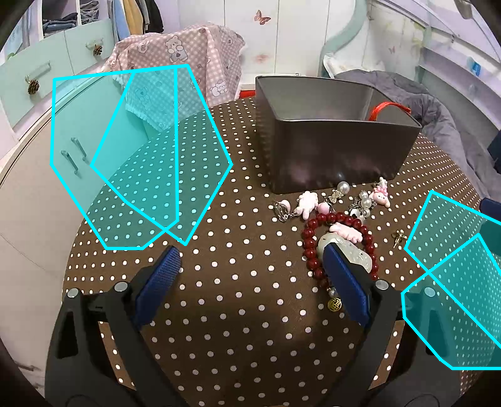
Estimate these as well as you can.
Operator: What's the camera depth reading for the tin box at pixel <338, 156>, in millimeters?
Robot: 132
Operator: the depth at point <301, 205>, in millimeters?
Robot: 141
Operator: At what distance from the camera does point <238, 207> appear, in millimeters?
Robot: 150
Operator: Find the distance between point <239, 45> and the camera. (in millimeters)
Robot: 1032
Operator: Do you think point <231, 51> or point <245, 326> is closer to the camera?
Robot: point <245, 326>
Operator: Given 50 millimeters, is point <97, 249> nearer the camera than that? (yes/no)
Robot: No.
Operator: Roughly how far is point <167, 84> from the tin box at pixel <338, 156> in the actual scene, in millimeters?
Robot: 882
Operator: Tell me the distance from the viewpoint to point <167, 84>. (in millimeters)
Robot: 722
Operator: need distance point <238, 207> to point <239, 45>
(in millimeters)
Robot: 1351
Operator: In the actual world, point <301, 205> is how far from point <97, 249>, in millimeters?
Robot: 173
